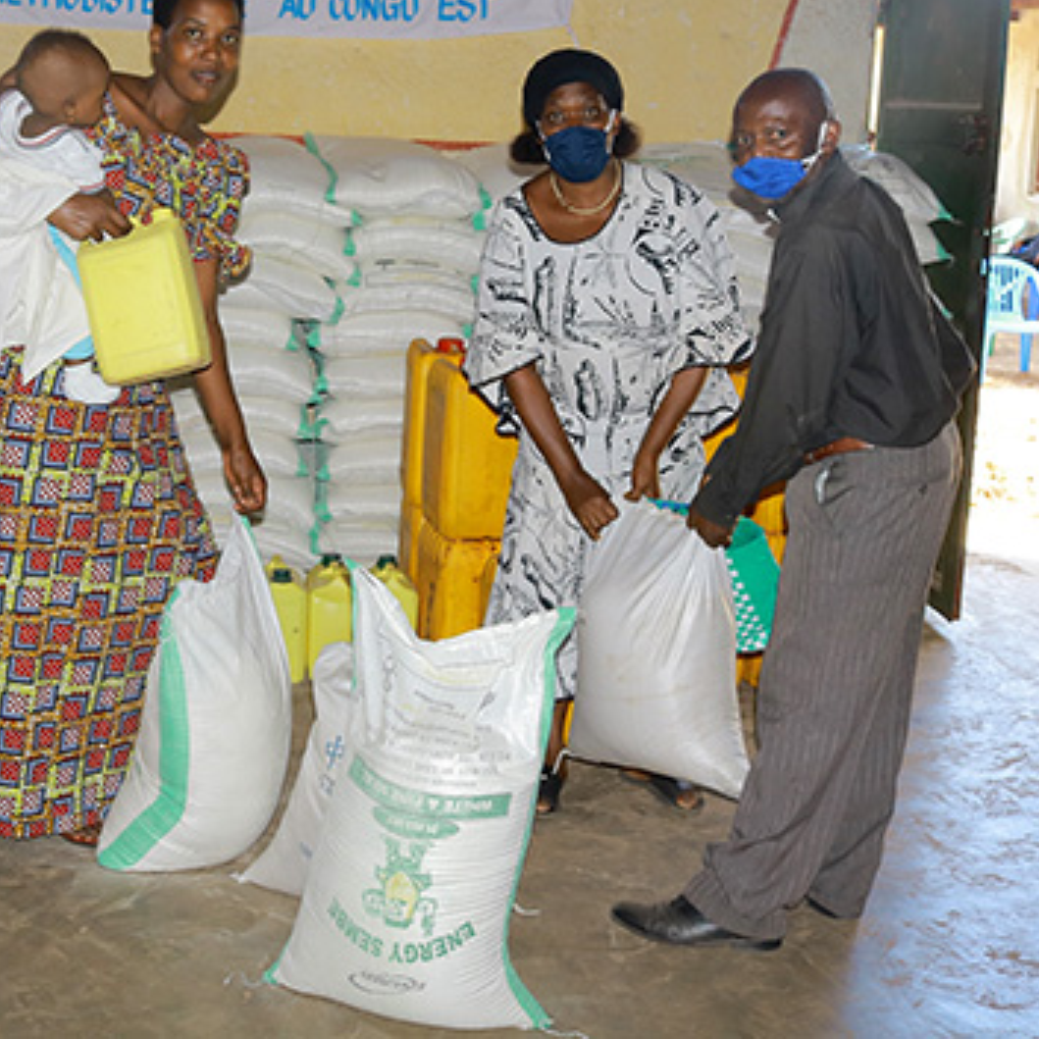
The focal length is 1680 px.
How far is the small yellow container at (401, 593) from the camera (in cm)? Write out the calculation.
Edges: (373, 566), (418, 630)
True size: about 21.6 cm
Size in the image = sqrt((418 - 373)^2 + (630 - 566)^2) = 78 px
Distance from the camera = focal length * true size / size in the image = 1680 * 21.6 / 78 = 465.2 cm
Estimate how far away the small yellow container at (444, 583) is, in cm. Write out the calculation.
Edges: (425, 517), (425, 638)
True size: about 30.8 cm
Size in the image = 638 - 517 = 121 px
Distance from the camera = focal length * true size / size in the image = 1680 * 30.8 / 121 = 427.6 cm
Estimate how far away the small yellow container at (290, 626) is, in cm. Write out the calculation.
Edges: (274, 556), (303, 682)
True size: about 35.1 cm
Size in the image = sqrt((303 - 274)^2 + (682 - 556)^2) = 129 px
Distance from the camera = focal length * true size / size in the image = 1680 * 35.1 / 129 = 457.1 cm
